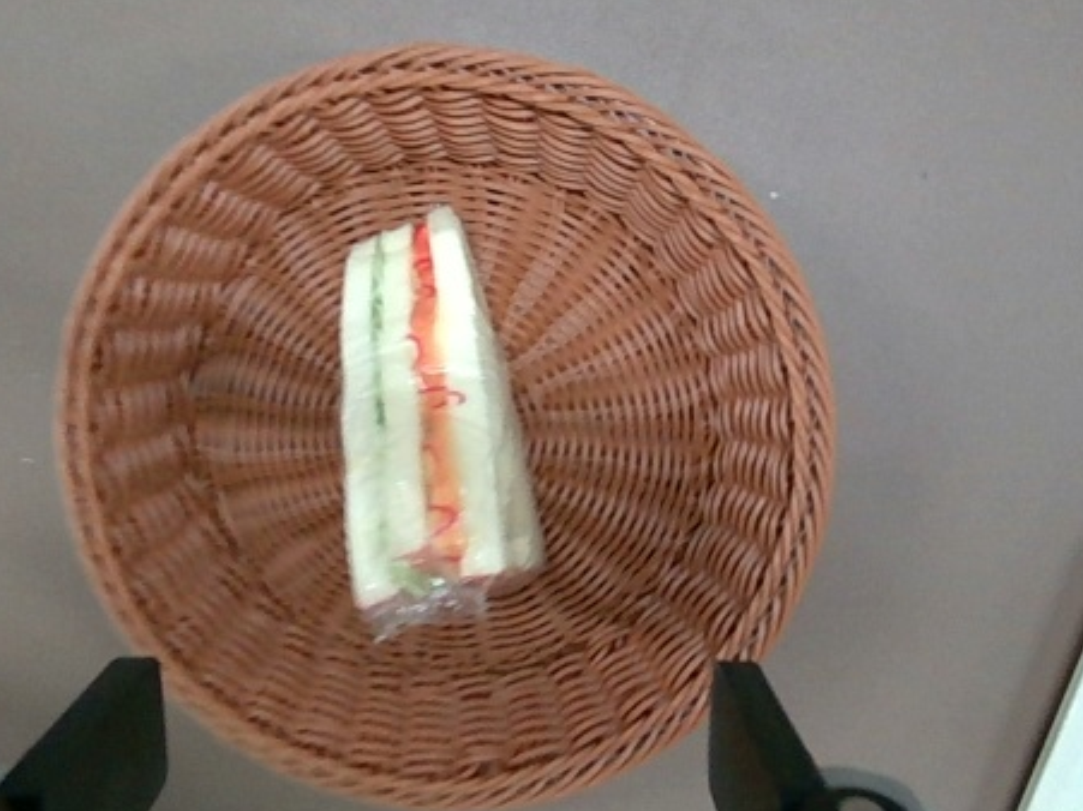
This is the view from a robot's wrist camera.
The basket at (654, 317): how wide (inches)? I'd say 11.3 in.
